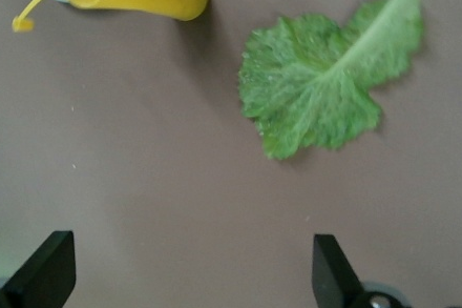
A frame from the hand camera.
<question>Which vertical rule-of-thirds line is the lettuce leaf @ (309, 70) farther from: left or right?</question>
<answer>left</answer>
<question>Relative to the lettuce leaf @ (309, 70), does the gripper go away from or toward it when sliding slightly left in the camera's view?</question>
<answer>away from</answer>
